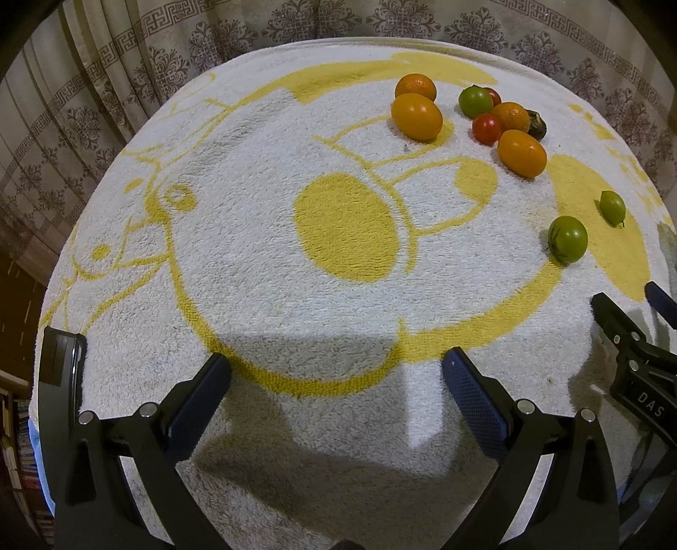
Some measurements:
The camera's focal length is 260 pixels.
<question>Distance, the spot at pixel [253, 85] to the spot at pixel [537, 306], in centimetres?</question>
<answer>Close to 34.7 centimetres.</answer>
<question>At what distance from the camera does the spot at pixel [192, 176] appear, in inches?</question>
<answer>Roughly 6.7 inches.</answer>
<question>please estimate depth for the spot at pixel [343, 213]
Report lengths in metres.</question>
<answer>Depth: 0.146 metres.</answer>
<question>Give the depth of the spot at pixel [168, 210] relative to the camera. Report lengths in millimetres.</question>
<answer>157 millimetres or so.</answer>
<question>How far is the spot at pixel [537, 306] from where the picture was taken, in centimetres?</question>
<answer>Approximately 11.4 centimetres.</answer>
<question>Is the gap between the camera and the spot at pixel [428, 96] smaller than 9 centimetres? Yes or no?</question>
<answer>no</answer>
